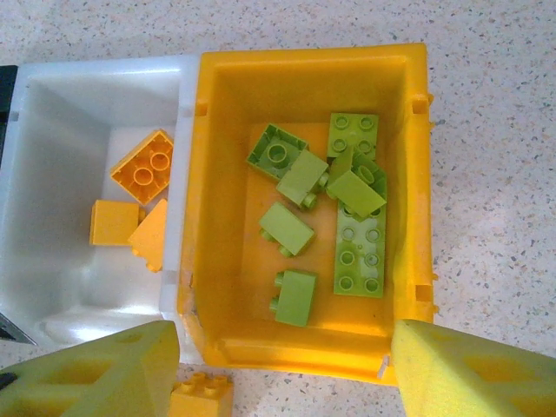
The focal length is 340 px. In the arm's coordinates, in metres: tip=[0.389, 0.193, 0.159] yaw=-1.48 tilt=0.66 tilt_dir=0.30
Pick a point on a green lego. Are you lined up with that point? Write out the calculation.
Green lego: pixel (290, 306)
Going straight down, the gripper lands at: (314, 304)
Gap right in the image: about -0.014 m
Gap up in the image: about 0.000 m
Image right, in the arm's axes = (cos(yaw), sin(yaw)) = (cos(-1.48), sin(-1.48)) = (0.091, -0.996)
Image up, in the arm's axes = (-sin(yaw), cos(yaw)) = (0.996, 0.091)
Move = gap right * image right + gap up * image up = -0.014 * (0.091, -0.996) + 0.000 * (0.996, 0.091) = (-0.001, 0.014) m
Target = tip + move = (0.389, 0.193) + (-0.001, 0.014) = (0.388, 0.207) m
Length of the move = sqrt((-0.001)^2 + 0.014^2) = 0.014 m
Lined up (within 0.02 m)? 0.014 < 0.02, so yes
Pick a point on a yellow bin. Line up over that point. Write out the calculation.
Yellow bin: pixel (255, 89)
Going straight down, the gripper lands at: (314, 304)
Gap right in the image: about -0.029 m
Gap up in the image: about 0.127 m
Image right, in the arm's axes = (cos(yaw), sin(yaw)) = (cos(-1.48), sin(-1.48)) = (0.091, -0.996)
Image up, in the arm's axes = (-sin(yaw), cos(yaw)) = (0.996, 0.091)
Move = gap right * image right + gap up * image up = -0.029 * (0.091, -0.996) + 0.127 * (0.996, 0.091) = (0.124, 0.040) m
Target = tip + move = (0.389, 0.193) + (0.124, 0.040) = (0.513, 0.233) m
Length of the move = sqrt(0.124^2 + 0.040^2) = 0.130 m
Lined up to begin with (within 0.02 m)? 0.130 >= 0.02, so no
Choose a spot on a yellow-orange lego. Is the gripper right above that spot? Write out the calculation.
Yellow-orange lego: pixel (200, 397)
Going straight down, the gripper lands at: (314, 304)
Gap right in the image: about -0.072 m
Gap up in the image: about -0.056 m
Image right, in the arm's axes = (cos(yaw), sin(yaw)) = (cos(-1.48), sin(-1.48)) = (0.091, -0.996)
Image up, in the arm's axes = (-sin(yaw), cos(yaw)) = (0.996, 0.091)
Move = gap right * image right + gap up * image up = -0.072 * (0.091, -0.996) + (-0.056) * (0.996, 0.091) = (-0.062, 0.067) m
Target = tip + move = (0.389, 0.193) + (-0.062, 0.067) = (0.327, 0.260) m
Length of the move = sqrt((-0.062)^2 + 0.067^2) = 0.091 m
Lined up (within 0.02 m)? 0.091 >= 0.02, so no
